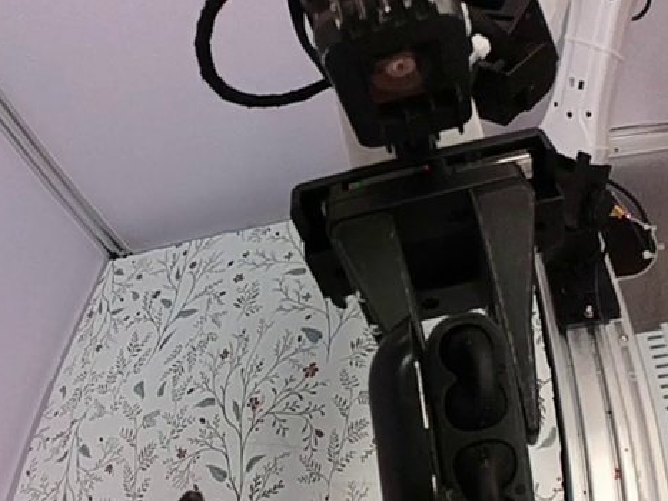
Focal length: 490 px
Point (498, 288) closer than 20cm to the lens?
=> Yes
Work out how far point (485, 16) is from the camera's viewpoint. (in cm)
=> 22.7cm
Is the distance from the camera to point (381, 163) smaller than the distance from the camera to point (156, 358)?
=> Yes
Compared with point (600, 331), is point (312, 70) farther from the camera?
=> Yes
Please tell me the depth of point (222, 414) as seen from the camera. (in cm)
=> 53.1cm
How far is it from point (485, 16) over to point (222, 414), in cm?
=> 48.1cm
